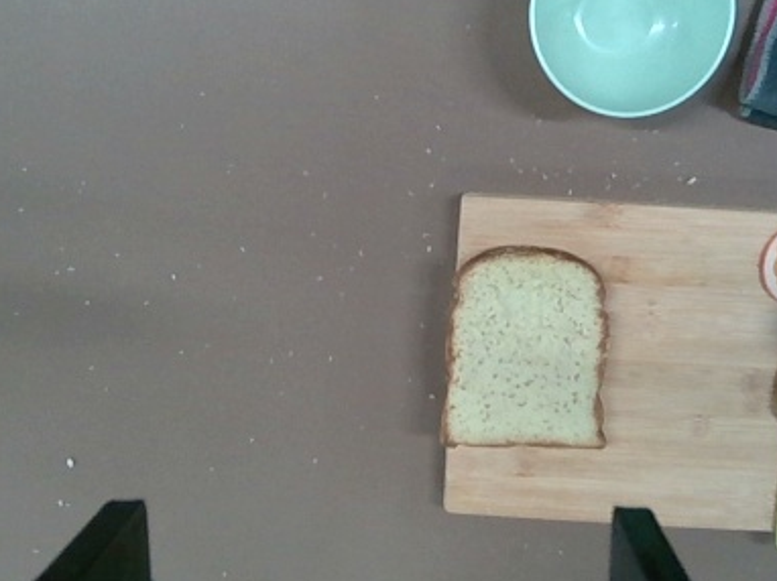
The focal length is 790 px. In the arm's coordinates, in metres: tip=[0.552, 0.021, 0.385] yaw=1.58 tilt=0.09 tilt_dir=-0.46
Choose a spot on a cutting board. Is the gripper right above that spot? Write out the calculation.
Cutting board: pixel (702, 338)
Where the gripper would land: (440, 213)
Gap right in the picture: about 0.179 m
Gap up in the picture: about -0.086 m
Picture right, in the arm's axes = (cos(yaw), sin(yaw)) = (cos(1.58), sin(1.58)) = (-0.009, 1.000)
Picture up, in the arm's axes = (-sin(yaw), cos(yaw)) = (-1.000, -0.009)
Move = gap right * picture right + gap up * picture up = 0.179 * (-0.009, 1.000) + (-0.086) * (-1.000, -0.009) = (0.084, 0.180) m
New position = tip + move = (0.552, 0.021) + (0.084, 0.180) = (0.636, 0.201) m
Distance to move = sqrt(0.084^2 + 0.180^2) = 0.199 m
Lined up (within 0.02 m)? 0.199 >= 0.02, so no
